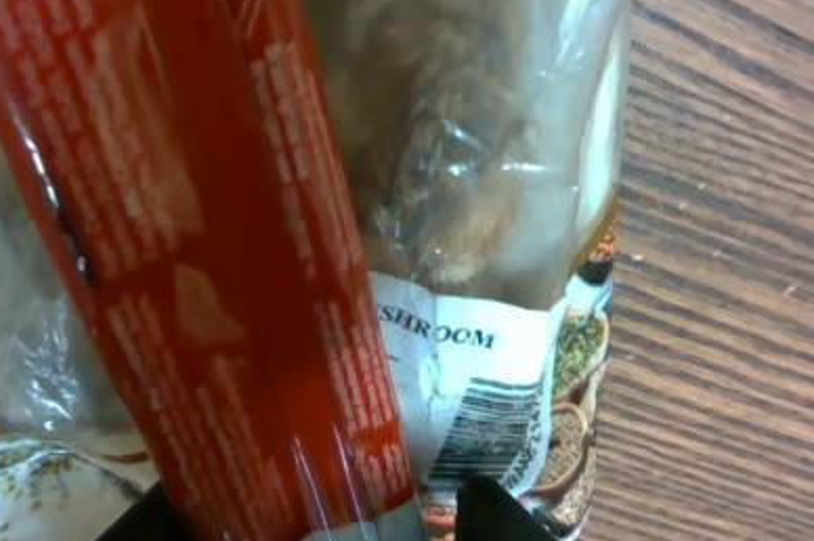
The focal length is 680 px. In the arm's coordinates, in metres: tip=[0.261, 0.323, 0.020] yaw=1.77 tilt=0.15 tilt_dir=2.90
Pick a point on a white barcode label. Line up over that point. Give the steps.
White barcode label: pixel (466, 344)
Where the gripper would land: (336, 509)
Offset right in the picture ≈ 0.016 m
Offset up in the picture ≈ 0.027 m
Picture right, in the arm's axes = (cos(yaw), sin(yaw)) = (cos(1.77), sin(1.77)) = (-0.198, 0.980)
Picture up, in the arm's axes = (-sin(yaw), cos(yaw)) = (-0.980, -0.198)
Move = offset right × picture right + offset up × picture up = 0.016 × (-0.198, 0.980) + 0.027 × (-0.980, -0.198) = (-0.030, 0.010) m
Target = tip + move = (0.261, 0.323) + (-0.030, 0.010) = (0.231, 0.333) m
Length of the move = √((-0.030)² + 0.010²) = 0.032 m
Already lined up (within 0.02 m)? 0.032 ≥ 0.02, so no
